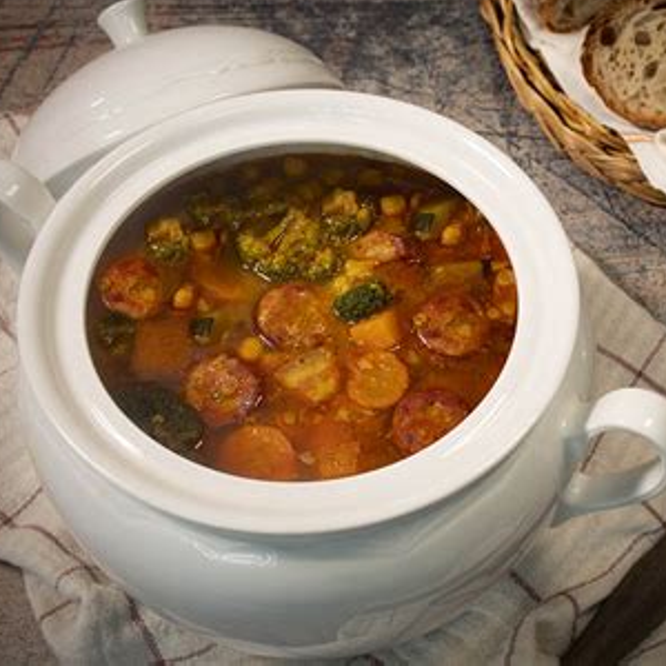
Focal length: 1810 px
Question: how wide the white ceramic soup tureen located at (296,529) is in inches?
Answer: 9.9 inches

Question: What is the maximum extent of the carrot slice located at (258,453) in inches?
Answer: 1.2 inches

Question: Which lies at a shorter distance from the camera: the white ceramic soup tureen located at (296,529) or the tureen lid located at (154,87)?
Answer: The white ceramic soup tureen

